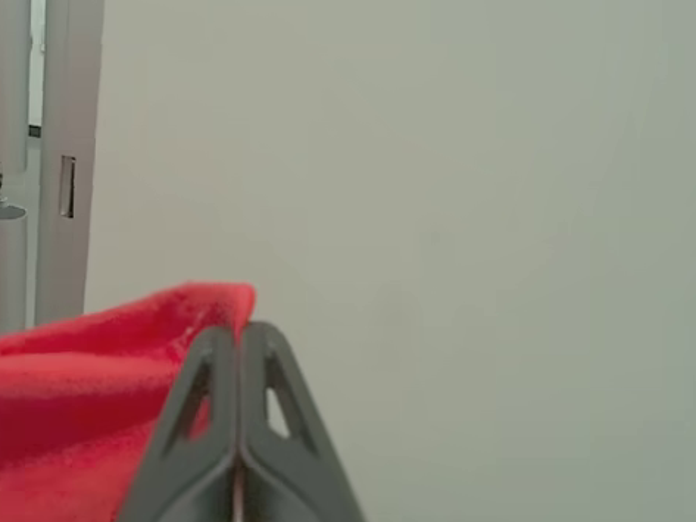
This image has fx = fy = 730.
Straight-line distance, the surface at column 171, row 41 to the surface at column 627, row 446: 35.1 centimeters.
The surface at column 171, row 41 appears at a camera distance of 36.2 centimeters.
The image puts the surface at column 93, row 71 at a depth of 36.2 centimeters.
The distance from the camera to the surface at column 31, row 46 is 35.3 centimeters.
